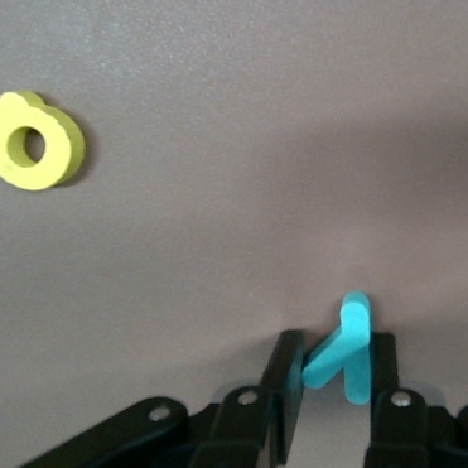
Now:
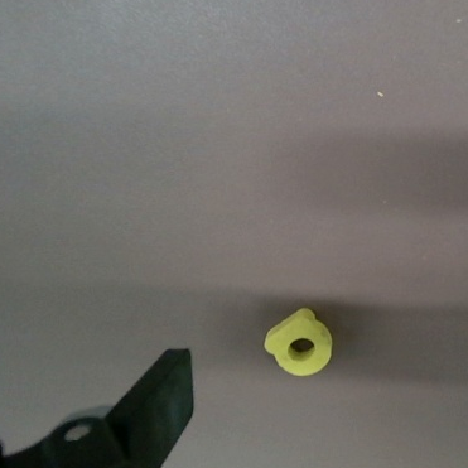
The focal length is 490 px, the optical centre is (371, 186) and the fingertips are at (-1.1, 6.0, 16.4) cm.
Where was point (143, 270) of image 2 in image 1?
out of view
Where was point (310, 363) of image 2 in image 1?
[44, 170]
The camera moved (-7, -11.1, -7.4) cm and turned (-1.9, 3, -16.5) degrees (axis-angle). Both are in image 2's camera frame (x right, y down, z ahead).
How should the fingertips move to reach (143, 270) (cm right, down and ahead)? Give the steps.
Same point in image 1: out of view, so can't triangulate
Depth by eye ≈ 20.6 cm
Right of the camera = (x - centre x) · depth / focal length = (143 - 371) · 20.6 / 490 = -9.6 cm
Down from the camera = (y - centre y) · depth / focal length = (270 - 186) · 20.6 / 490 = 3.5 cm
Offset = (right, down, depth) - fingertips = (-9.6, 3.5, 20.6) - (-1.1, 6.0, 16.4) = (-8.5, -2.5, 4.2) cm
Between the fingers? no
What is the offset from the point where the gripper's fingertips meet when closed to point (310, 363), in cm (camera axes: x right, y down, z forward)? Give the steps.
Same point in image 1: (44, 170)
Lens distortion: small
With the camera's turn undone = (44, 170) rotated by (1.9, -3, 16.5) degrees = (26, 53)
Shift in y = 53 - 363 = -310 px
Pixels from centre = 53 - 186 = -133 px
Depth = (focal length · move down - pixels from centre · move ahead) / shift = (490 · (-11.1) - (-133) · (-7.4)) / (-310) = (-5439 - 984.2) / (-310) = -6423.2 / (-310) = 20.7 cm
Right of the camera = (x - centre x) · depth / focal length = (310 - 371) · 20.7 / 490 = -2.6 cm
Down from the camera = (y - centre y) · depth / focal length = (363 - 186) · 20.7 / 490 = 7.5 cm
Offset = (right, down, depth) - fingertips = (-2.6, 7.5, 20.7) - (-1.1, 6.0, 16.4) = (-1.5, 1.5, 4.3) cm
Between the fingers? no
